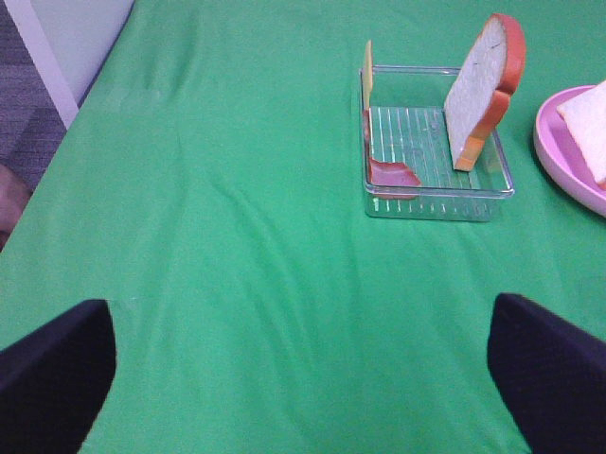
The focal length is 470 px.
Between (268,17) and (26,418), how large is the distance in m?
0.695

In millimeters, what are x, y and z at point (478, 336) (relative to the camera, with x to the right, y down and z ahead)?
(144, 106, 382)

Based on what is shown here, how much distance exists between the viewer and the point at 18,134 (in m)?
1.458

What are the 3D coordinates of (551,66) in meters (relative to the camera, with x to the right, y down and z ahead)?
(0.334, -0.186, 0.629)

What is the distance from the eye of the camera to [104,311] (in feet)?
0.379

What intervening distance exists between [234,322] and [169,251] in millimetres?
96

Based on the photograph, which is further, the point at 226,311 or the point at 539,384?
the point at 226,311

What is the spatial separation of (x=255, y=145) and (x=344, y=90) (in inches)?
5.82

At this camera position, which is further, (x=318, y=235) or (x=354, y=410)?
(x=318, y=235)

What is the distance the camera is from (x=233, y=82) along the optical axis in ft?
1.958

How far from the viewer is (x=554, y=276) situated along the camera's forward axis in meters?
0.419

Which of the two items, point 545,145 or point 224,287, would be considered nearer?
point 224,287

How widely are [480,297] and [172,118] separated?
38.4 cm

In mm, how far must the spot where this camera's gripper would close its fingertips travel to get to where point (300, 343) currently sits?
266

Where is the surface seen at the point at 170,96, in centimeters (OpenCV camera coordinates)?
(-16.0, -13.4, 57.6)

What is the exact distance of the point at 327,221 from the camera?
0.455 m

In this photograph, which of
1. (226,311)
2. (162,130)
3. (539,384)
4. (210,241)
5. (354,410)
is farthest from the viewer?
(162,130)

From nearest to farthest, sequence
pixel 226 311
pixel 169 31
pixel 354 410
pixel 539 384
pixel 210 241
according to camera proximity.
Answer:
pixel 539 384 < pixel 354 410 < pixel 226 311 < pixel 210 241 < pixel 169 31

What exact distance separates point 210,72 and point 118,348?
0.375m

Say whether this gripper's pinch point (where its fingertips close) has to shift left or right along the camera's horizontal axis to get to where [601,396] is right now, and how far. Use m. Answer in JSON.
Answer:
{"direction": "right", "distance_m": 0.052}

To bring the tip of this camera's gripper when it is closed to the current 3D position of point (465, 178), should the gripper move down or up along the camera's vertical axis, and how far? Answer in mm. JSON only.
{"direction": "up", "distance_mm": 61}

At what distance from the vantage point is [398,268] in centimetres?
42.2

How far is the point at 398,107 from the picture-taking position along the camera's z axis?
568mm

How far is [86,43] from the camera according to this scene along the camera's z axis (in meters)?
0.576

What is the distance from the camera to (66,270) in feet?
1.364

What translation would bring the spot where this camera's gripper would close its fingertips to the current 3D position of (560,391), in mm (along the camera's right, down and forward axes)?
(51, 5, -28)

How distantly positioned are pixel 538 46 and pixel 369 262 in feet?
1.475
